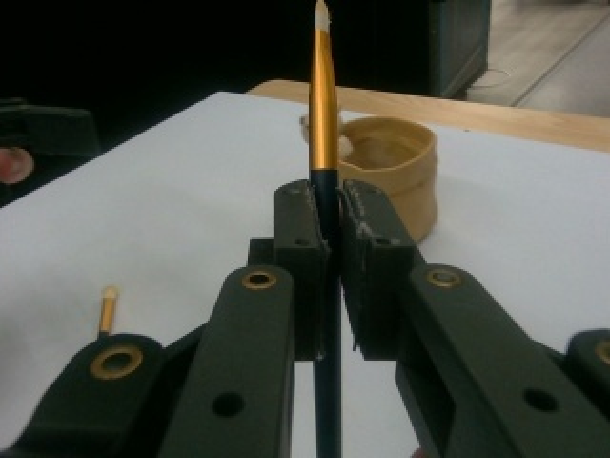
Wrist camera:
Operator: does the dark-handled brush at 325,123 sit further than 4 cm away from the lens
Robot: Yes.
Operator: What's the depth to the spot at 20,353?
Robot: The spot at 20,353 is at a depth of 29.5 cm.
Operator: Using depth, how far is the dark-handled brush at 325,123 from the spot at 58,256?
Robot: The estimated distance from the spot at 58,256 to the dark-handled brush at 325,123 is 37.7 cm.
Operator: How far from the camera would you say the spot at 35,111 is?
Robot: The image puts the spot at 35,111 at a depth of 21.2 cm.
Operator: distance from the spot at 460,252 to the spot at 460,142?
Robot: The actual distance between the spot at 460,252 and the spot at 460,142 is close to 15.3 cm.
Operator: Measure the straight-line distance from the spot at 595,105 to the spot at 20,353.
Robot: The spot at 595,105 and the spot at 20,353 are 210.6 cm apart.
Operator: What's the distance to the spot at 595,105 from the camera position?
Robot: The camera is separated from the spot at 595,105 by 173.3 cm.
